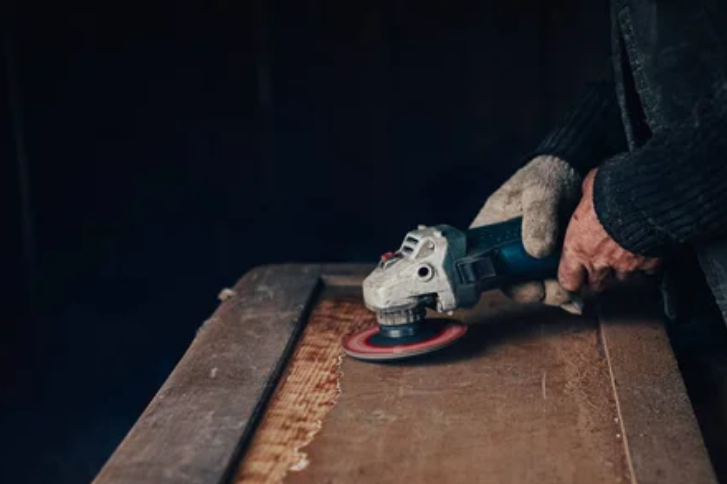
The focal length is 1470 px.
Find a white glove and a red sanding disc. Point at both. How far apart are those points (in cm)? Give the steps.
White glove: pixel (539, 222), depth ≈ 145.7 cm
Red sanding disc: pixel (403, 349), depth ≈ 144.2 cm
Difference in the image plane ≈ 18.4 cm
Depth difference = 145.7 - 144.2 = 1.5 cm
Distance = √(difference in the image plane² + depth difference²) = √(18.4² + 1.5²) = 18.5 cm
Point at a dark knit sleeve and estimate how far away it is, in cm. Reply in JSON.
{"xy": [712, 179], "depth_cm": 129.0}
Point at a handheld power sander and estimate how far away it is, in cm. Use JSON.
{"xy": [440, 286], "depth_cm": 144.7}
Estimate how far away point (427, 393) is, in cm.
138.6
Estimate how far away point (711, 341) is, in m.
1.549
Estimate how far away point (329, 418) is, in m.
1.334
